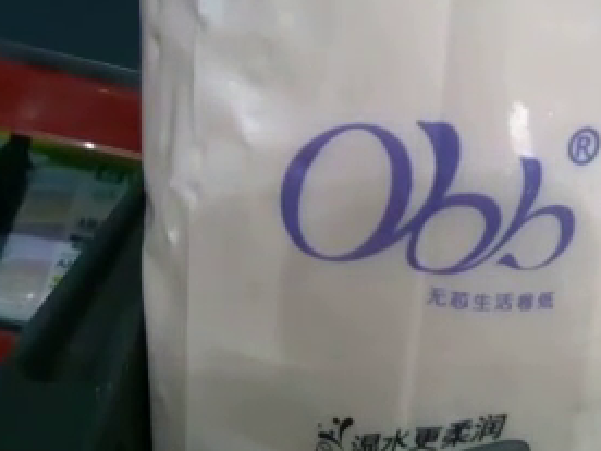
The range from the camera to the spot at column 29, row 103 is 38.4 cm.
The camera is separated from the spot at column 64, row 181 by 79.7 cm.
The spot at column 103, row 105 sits 38.1 cm from the camera.
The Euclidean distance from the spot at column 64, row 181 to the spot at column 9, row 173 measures 6.0 cm.
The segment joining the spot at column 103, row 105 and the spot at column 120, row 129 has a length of 1.6 cm.
